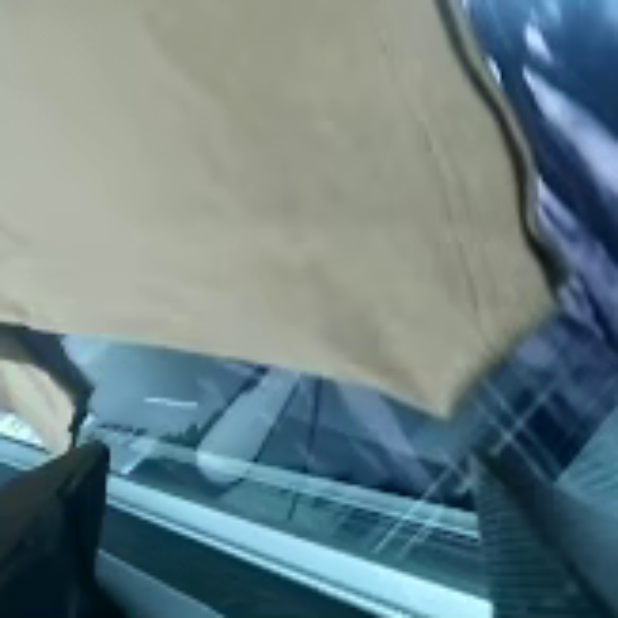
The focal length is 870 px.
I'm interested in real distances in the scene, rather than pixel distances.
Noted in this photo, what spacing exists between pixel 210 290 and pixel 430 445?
3.95 inches

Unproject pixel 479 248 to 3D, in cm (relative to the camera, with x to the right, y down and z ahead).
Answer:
(4.3, -1.5, 22.6)

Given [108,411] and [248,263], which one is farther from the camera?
[108,411]

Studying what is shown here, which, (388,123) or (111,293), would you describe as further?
(111,293)

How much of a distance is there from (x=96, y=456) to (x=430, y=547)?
22.1 centimetres

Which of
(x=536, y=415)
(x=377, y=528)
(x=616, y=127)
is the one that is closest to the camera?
(x=616, y=127)

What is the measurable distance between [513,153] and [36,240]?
0.275 meters

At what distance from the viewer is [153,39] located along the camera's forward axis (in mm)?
261

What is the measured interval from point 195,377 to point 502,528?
0.825ft

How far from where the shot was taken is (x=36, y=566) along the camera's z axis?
0.393 feet

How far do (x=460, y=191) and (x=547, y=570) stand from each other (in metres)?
0.109

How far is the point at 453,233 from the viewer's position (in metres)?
0.229

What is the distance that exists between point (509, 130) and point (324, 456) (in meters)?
0.189

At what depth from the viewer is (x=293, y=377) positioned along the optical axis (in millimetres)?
330

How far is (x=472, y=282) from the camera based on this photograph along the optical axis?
23.6 centimetres

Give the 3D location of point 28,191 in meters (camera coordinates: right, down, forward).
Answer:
(-0.124, -0.052, 0.383)

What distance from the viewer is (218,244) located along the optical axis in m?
0.307

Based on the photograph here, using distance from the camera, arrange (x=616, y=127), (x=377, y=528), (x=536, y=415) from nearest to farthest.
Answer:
(x=616, y=127), (x=536, y=415), (x=377, y=528)

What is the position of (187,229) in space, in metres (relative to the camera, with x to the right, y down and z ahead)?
(-0.044, -0.029, 0.314)

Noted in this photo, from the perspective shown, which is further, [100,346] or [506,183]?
[100,346]

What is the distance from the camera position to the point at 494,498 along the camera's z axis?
0.504ft

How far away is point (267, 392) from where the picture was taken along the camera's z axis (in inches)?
13.83

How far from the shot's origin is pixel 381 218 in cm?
24.3
